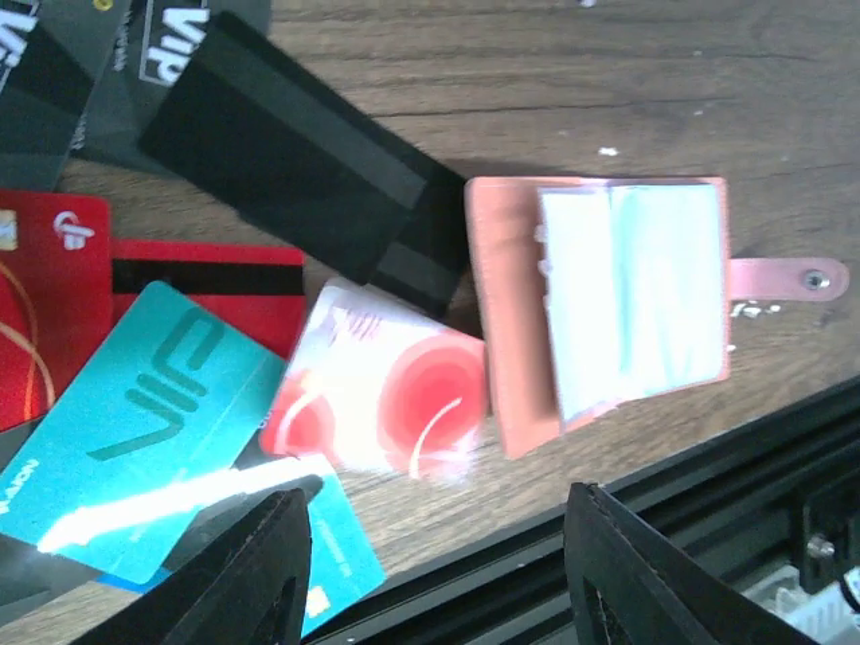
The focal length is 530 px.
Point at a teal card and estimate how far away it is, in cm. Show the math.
Location: (171, 397)
Endpoints: (57, 553), (220, 321)
Size in the image = sqrt((220 - 57)**2 + (553 - 321)**2) = 284 px
True size ~ 8.5 cm
Distance from the camera = focal length * true size / size in the image = 530 * 8.5 / 284 = 15.9 cm
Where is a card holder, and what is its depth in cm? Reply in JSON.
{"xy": [503, 204], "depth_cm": 19.3}
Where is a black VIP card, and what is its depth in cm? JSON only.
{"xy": [55, 40], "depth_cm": 14.8}
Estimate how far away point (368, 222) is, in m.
0.19
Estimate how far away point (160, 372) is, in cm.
16.6
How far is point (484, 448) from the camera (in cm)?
22.5
